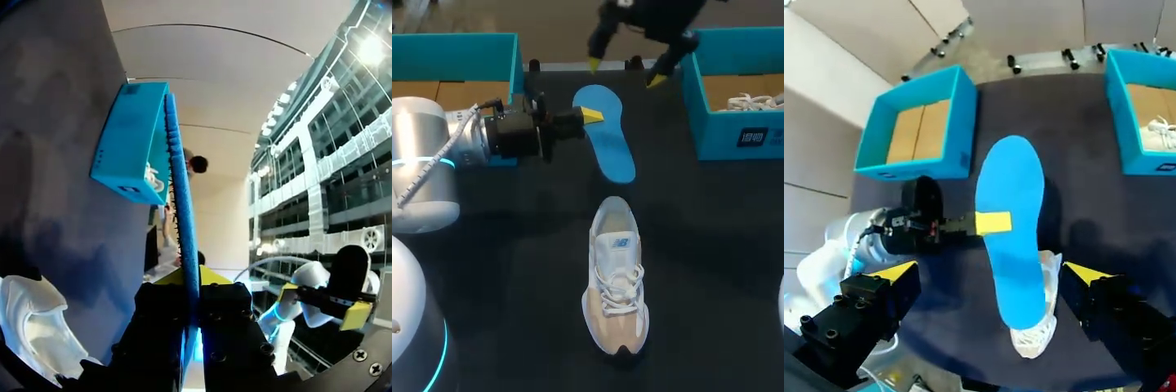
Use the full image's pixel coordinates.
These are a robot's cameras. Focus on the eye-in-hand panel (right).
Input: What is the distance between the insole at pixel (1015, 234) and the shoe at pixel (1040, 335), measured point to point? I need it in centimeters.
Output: 26.8 cm or so.
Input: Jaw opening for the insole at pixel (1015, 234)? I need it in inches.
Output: It measures about 2.7 in.
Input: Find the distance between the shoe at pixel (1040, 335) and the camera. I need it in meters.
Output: That's 0.318 m.
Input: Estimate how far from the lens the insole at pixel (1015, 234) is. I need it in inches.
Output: Close to 8.8 in.
